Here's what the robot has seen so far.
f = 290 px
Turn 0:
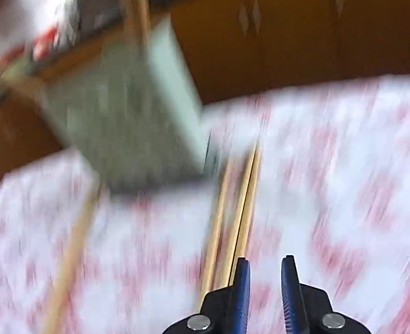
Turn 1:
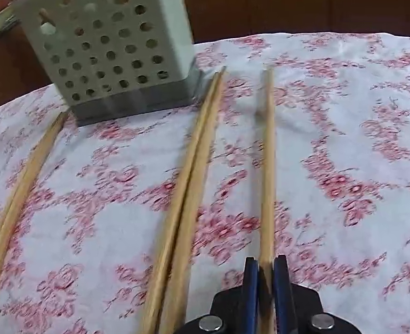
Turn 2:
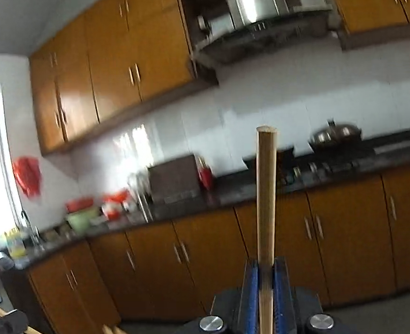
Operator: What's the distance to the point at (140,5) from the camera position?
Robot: 1.761 m
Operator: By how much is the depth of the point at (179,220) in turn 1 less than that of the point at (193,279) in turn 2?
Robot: 1.462 m
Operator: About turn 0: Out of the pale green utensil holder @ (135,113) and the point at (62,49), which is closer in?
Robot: the pale green utensil holder @ (135,113)
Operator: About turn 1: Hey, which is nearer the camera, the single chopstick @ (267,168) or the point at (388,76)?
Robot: the single chopstick @ (267,168)
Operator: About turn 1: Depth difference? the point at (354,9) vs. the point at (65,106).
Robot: 0.748 m
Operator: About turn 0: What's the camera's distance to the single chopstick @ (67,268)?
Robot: 0.266 m
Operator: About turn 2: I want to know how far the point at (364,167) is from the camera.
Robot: 1.256 m
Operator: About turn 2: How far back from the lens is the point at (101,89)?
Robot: 1.949 m
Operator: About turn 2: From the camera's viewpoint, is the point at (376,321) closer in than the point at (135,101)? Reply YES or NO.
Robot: YES
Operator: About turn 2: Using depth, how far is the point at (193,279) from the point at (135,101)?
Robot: 1.169 m
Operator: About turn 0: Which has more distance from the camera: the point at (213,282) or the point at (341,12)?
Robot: the point at (341,12)
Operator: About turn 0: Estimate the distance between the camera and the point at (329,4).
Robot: 1.059 m
